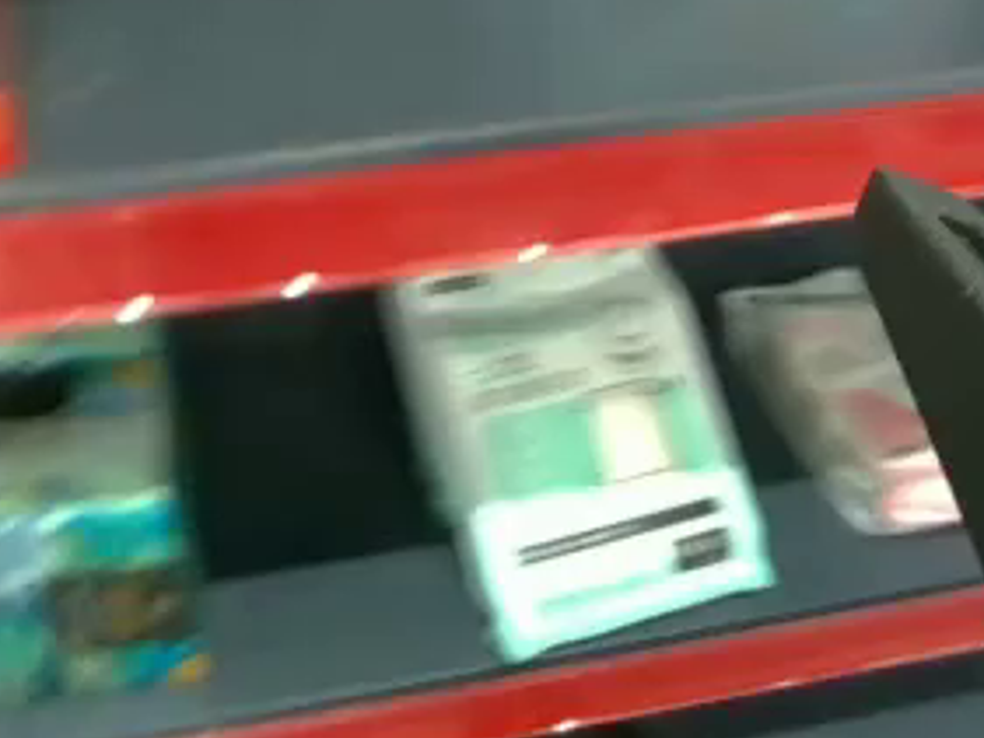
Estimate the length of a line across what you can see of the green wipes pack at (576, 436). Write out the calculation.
Real span ~ 19.0 cm
Edges: (435, 479), (717, 395)
Apparent span = sqrt((717 - 435)**2 + (479 - 395)**2) = 294 px
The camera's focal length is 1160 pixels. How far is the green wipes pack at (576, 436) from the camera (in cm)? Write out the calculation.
Depth = focal length * real span / apparent span = 1160 * 19.0 / 294 = 75.0 cm
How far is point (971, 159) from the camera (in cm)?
42.0
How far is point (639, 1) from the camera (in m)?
0.466
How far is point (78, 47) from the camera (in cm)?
45.3
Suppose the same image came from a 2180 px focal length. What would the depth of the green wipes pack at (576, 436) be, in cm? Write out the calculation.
Depth = focal length * real span / apparent span = 2180 * 19.0 / 294 = 140.9 cm
